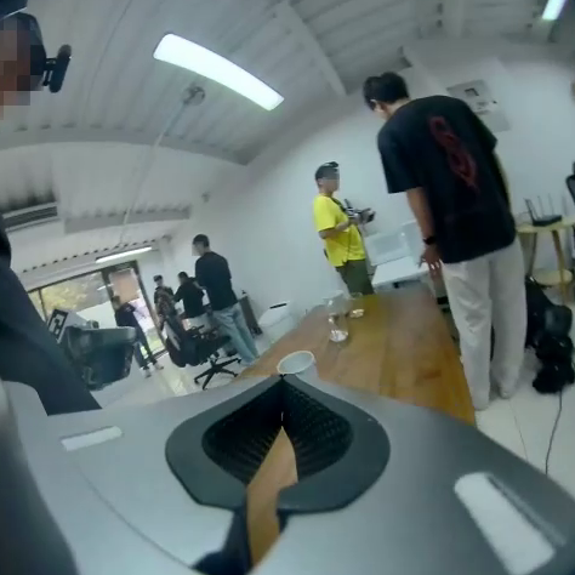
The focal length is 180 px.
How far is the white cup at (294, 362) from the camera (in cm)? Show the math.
Physical size ≈ 8.1 cm
Opposite edges: (276, 369), (314, 356)
Size in the image = √((314 − 276)² + (369 − 356)²) = 40 px
Depth = focal length × physical size ÷ size in the image = 180 × 8.1 ÷ 40 = 36.5 cm
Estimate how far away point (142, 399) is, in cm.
201.0
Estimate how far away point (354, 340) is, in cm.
51.3
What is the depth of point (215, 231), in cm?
334.5
